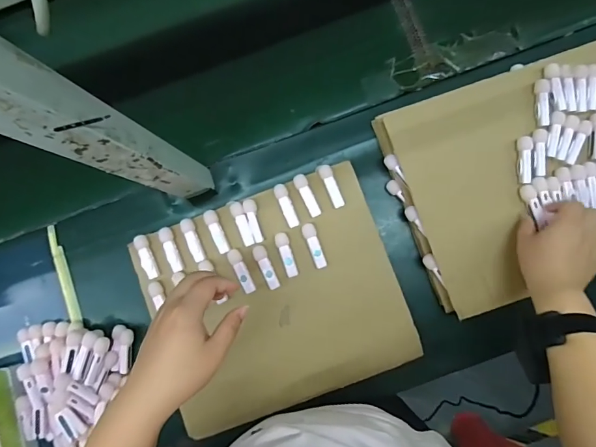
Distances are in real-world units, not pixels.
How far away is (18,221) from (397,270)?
2.211 feet

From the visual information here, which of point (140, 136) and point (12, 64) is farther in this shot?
point (140, 136)

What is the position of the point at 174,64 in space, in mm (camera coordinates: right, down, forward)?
(-208, -271, 663)

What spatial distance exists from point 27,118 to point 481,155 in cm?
52.1

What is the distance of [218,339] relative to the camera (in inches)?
14.88

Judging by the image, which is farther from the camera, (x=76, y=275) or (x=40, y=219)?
(x=40, y=219)

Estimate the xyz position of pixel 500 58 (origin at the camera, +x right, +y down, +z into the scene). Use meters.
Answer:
(0.313, -0.255, 0.588)

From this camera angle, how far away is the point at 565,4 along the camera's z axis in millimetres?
583

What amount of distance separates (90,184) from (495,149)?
731 mm

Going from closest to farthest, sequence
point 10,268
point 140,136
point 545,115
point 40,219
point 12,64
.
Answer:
point 12,64
point 140,136
point 545,115
point 10,268
point 40,219

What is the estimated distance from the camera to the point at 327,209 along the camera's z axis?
22.46 inches

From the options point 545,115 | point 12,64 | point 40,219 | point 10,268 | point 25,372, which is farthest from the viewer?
point 40,219

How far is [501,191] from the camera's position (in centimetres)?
54.1

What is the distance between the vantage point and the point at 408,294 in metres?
0.595

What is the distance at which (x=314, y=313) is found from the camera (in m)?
0.579

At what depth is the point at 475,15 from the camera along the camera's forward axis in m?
0.605

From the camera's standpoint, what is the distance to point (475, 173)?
21.54 inches

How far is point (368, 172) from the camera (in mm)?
601

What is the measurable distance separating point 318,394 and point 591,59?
601 mm

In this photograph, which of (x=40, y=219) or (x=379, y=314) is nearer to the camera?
(x=379, y=314)

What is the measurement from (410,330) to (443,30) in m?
0.465

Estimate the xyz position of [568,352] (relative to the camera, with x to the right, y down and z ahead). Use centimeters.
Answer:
(26.5, 12.5, 38.9)
